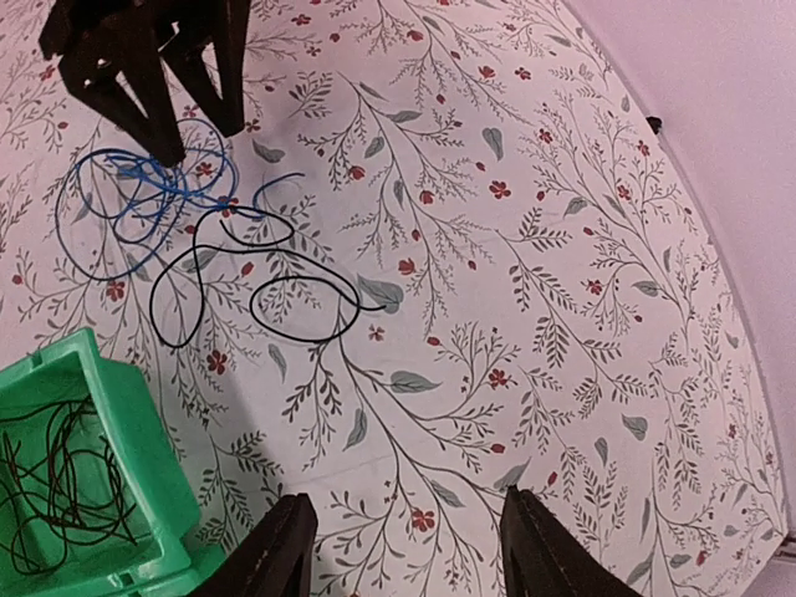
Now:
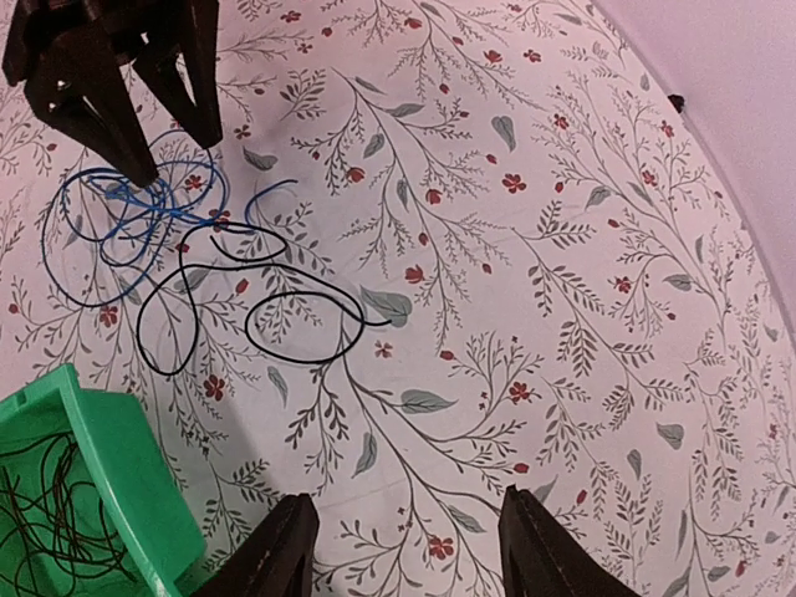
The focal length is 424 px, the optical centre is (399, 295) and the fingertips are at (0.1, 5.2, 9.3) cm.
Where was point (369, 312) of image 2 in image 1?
[365, 299]
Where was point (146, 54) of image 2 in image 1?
[175, 42]
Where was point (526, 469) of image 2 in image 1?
[502, 449]
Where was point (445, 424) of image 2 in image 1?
[430, 404]
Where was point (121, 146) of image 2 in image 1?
[153, 126]
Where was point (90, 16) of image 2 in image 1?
[135, 2]
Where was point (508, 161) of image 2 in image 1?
[495, 169]
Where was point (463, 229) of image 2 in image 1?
[452, 228]
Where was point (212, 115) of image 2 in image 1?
[236, 105]
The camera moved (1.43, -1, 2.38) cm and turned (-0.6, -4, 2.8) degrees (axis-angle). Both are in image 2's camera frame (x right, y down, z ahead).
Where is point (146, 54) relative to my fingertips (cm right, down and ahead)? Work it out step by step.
Match in image 1: (175, 42)
Lens distortion: too large to triangulate
Depth by eye: about 17.8 cm
Right of the camera: about -13.9 cm
Down from the camera: about -13.2 cm
From the fingertips = (right, down, depth) - fingertips = (-13.9, -13.2, 17.8) - (0.1, 5.2, 9.3) = (-14.0, -18.4, 8.5) cm
Would closing now pinch that exact spot? no
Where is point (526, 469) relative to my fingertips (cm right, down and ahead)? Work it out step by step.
Match in image 1: (502, 449)
Lens distortion: too large to triangulate
Depth by eye: about 23.7 cm
Right of the camera: about 7.8 cm
Down from the camera: about 10.7 cm
From the fingertips = (right, down, depth) - fingertips = (7.8, 10.7, 23.7) - (0.1, 5.2, 9.3) = (7.7, 5.5, 14.4) cm
Would closing now pinch that exact spot? no
